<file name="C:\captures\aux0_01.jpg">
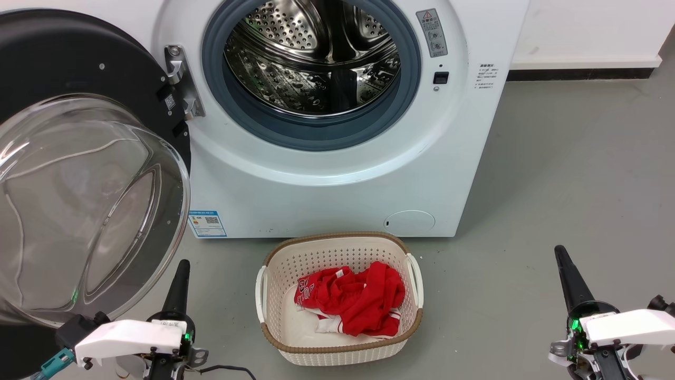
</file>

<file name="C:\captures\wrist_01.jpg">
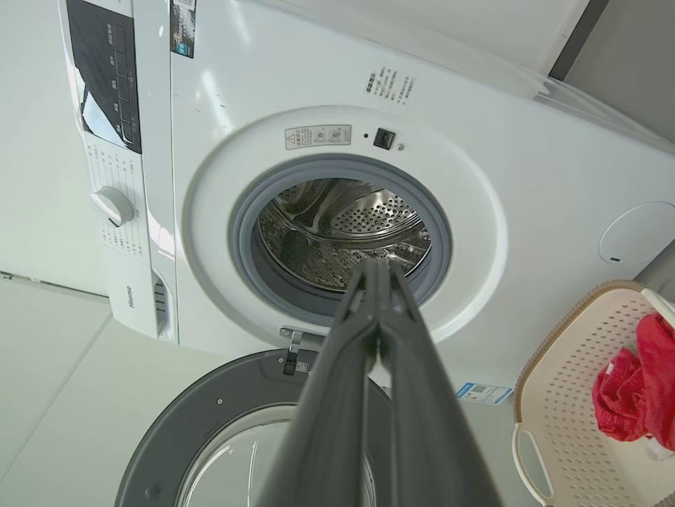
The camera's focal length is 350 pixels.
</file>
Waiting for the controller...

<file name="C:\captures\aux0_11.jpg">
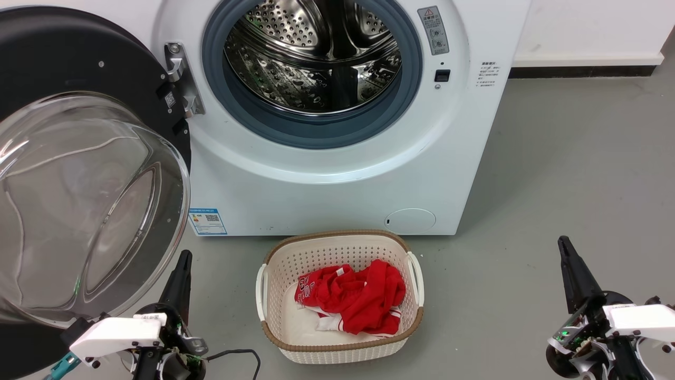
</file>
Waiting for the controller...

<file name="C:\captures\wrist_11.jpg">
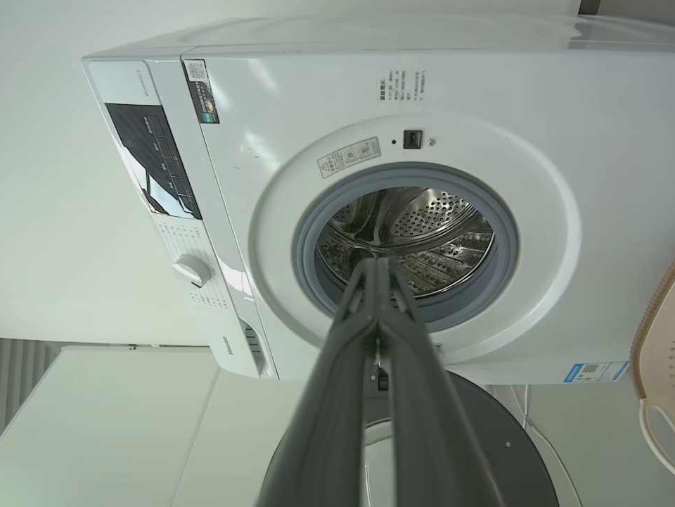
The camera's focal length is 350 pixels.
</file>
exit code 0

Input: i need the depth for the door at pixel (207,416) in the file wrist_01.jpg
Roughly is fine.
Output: about 582 mm
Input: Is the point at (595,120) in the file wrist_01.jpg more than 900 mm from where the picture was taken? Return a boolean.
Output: false
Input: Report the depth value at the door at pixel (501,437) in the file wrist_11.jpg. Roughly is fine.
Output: about 552 mm
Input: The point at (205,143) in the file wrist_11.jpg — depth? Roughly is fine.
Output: about 428 mm
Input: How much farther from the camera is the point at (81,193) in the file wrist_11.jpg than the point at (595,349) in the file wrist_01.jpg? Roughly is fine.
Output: 696 mm
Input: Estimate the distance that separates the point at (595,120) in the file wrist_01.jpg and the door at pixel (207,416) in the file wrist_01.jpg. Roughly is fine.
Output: about 696 mm
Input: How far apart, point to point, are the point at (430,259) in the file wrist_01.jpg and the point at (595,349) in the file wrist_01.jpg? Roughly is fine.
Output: about 290 mm
